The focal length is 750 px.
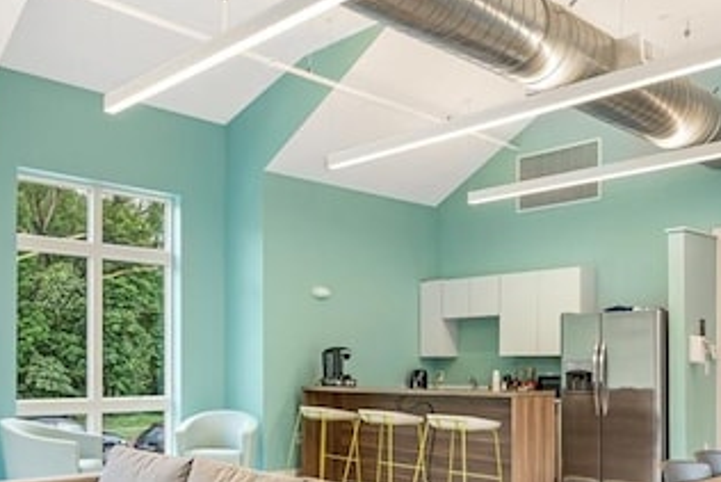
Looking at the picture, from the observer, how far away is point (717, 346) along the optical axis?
7433 mm

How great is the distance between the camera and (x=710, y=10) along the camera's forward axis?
6.70 metres

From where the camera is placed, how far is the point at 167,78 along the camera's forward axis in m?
4.30

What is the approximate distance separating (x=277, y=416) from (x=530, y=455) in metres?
2.34

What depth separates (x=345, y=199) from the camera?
811cm

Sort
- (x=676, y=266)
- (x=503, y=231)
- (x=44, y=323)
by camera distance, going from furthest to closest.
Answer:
(x=503, y=231), (x=676, y=266), (x=44, y=323)

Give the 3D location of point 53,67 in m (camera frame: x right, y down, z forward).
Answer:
(-2.57, -1.45, 6.13)

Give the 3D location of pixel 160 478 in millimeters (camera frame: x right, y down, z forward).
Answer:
(-978, 1165, 3496)

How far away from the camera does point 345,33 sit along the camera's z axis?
6.82 m

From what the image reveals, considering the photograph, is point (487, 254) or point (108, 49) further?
point (487, 254)

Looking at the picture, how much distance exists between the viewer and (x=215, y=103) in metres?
7.28

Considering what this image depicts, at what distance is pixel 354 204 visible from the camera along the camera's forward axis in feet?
27.0

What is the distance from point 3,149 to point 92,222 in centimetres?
100

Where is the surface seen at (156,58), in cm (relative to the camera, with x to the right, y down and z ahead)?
(-179, -158, 655)

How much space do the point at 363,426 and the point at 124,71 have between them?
3899 millimetres

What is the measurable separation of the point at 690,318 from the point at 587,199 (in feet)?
5.34

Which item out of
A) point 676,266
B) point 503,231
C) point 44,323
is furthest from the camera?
point 503,231

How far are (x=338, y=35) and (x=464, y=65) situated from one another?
1.19 m

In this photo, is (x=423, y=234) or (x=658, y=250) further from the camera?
(x=423, y=234)

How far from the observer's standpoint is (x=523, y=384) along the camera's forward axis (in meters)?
7.61

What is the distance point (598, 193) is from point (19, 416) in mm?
5997

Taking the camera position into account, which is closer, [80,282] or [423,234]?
[80,282]

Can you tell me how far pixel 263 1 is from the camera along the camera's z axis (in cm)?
603
